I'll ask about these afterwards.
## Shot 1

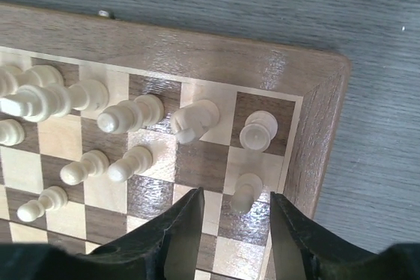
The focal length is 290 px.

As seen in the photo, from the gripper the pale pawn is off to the left.
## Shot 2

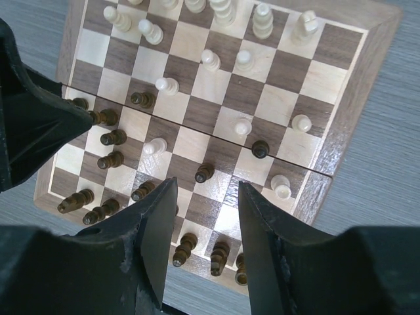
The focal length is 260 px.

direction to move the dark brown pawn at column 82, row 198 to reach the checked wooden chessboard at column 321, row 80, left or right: right
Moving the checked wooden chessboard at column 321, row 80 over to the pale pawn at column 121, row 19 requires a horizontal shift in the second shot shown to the left.
